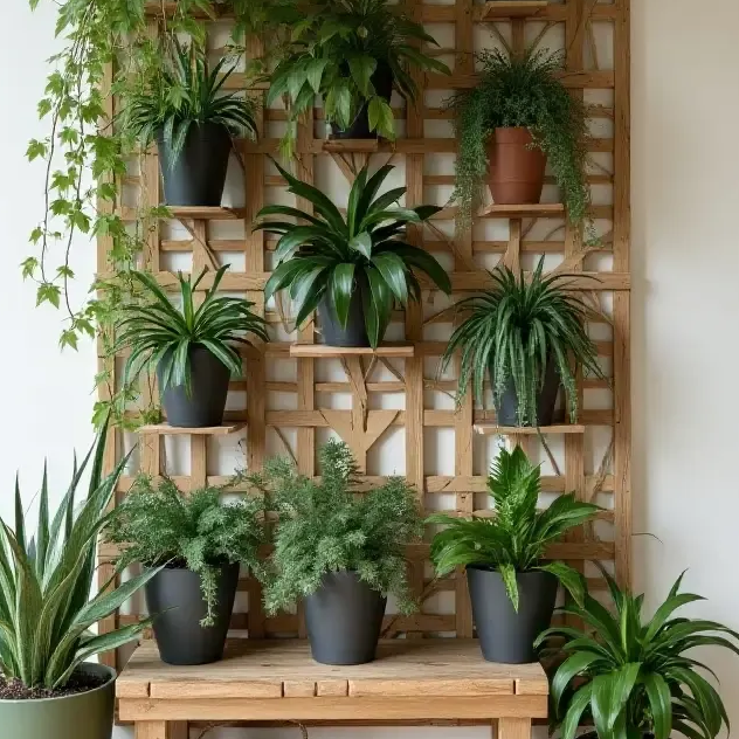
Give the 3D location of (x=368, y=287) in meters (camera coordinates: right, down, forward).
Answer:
(0.00, -0.19, 2.86)

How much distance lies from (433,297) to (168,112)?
776mm

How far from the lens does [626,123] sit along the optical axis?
304 centimetres

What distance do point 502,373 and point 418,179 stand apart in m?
0.54

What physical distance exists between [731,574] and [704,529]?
0.42 ft

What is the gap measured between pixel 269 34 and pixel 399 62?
1.08ft

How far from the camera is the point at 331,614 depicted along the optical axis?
281 cm

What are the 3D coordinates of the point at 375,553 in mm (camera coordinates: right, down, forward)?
(15, 412, 2846)

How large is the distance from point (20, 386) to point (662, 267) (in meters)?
1.59

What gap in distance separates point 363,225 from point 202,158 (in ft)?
1.31

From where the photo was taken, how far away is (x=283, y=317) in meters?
3.11

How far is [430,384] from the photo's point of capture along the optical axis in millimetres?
3109

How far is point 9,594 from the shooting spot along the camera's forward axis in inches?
109

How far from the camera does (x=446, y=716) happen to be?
2.75 metres

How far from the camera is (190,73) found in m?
2.94

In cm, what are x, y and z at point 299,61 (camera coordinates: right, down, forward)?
(-16, -70, 284)

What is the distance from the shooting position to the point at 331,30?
9.09 feet

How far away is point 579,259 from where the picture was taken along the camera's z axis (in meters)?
3.07
